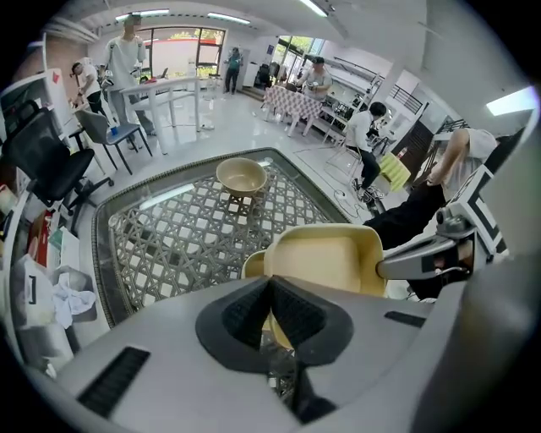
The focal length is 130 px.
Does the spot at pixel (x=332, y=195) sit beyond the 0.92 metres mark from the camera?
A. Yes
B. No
A.
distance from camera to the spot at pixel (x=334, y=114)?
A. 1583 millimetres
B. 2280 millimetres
B.
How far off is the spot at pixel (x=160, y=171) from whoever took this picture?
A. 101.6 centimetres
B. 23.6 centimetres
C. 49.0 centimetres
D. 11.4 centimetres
A.
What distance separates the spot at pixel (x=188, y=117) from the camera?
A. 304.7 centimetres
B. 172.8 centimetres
B.
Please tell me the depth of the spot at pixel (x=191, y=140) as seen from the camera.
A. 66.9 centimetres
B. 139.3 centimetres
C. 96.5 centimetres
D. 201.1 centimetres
B.
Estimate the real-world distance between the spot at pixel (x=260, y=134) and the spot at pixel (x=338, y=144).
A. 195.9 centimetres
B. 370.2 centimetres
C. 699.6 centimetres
A.
